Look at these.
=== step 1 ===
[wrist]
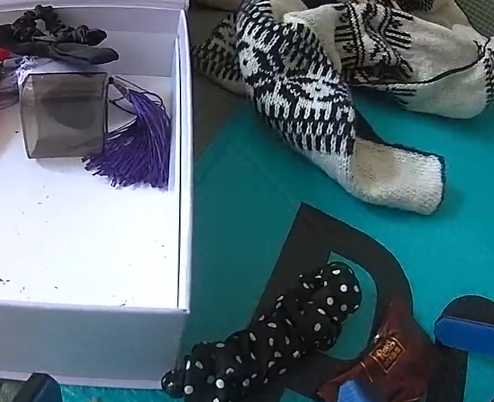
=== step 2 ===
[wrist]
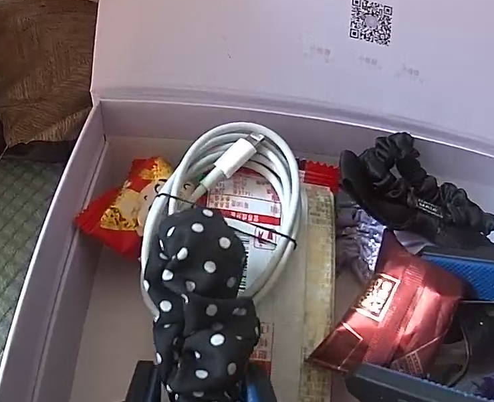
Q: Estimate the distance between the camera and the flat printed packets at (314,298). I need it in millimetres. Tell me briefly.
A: It's about 153mm away.
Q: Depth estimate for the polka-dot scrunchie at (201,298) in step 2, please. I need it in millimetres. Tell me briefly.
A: Maybe 110mm.
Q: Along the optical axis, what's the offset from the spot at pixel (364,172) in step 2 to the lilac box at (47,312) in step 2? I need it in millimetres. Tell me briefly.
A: Looks like -44mm.
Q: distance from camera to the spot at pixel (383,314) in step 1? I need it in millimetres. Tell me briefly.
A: Roughly 198mm from the viewpoint.
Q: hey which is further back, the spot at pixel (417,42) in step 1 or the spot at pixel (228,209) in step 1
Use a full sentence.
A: The spot at pixel (417,42) in step 1 is the more distant one.
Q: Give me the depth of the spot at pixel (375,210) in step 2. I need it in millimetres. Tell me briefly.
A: 166mm or so.
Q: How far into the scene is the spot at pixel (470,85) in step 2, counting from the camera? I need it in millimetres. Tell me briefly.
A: Roughly 183mm from the viewpoint.
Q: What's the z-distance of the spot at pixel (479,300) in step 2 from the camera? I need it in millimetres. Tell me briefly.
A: It's about 145mm away.
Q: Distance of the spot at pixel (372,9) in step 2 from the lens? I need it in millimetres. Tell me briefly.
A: I'd estimate 171mm.
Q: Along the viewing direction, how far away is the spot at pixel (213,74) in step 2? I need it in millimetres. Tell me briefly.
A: It's about 175mm away.
